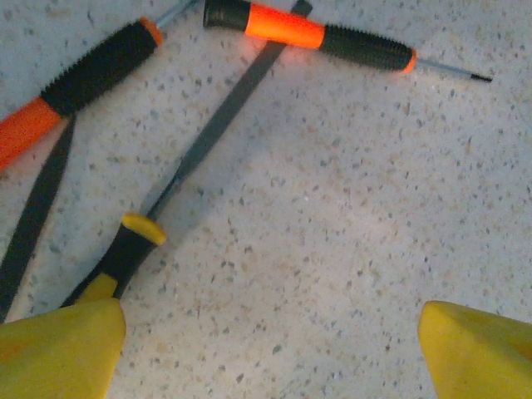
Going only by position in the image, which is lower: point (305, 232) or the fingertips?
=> In the image, the fingertips appear lower than point (305, 232).
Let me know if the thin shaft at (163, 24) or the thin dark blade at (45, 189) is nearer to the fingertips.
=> The thin dark blade is the closer one.
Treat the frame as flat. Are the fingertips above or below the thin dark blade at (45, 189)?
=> The fingertips appear below the thin dark blade at (45, 189) in the frame.
